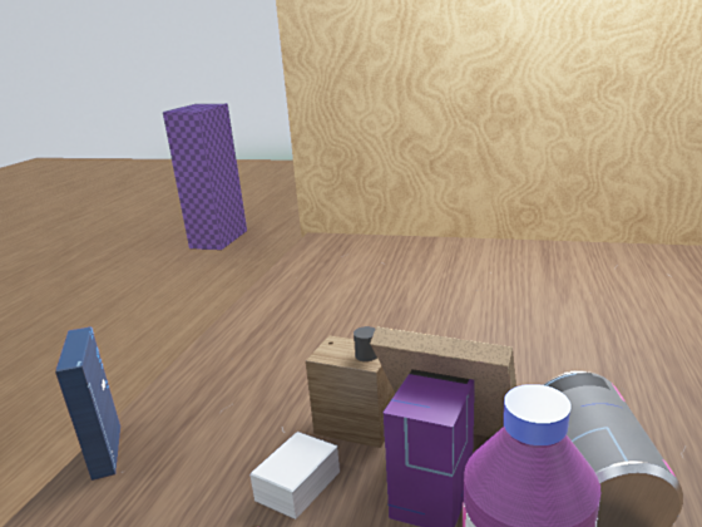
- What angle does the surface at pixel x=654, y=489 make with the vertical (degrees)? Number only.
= 0
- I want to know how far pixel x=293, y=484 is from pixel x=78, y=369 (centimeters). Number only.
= 17.6
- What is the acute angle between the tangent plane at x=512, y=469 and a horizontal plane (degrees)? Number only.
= 56
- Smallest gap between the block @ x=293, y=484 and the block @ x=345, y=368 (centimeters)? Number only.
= 3.0
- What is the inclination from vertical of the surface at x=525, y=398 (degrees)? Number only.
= 90
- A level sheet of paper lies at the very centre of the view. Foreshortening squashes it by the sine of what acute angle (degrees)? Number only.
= 21
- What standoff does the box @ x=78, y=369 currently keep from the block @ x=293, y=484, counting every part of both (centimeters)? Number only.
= 12.2
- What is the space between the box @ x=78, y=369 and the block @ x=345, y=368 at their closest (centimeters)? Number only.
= 15.7
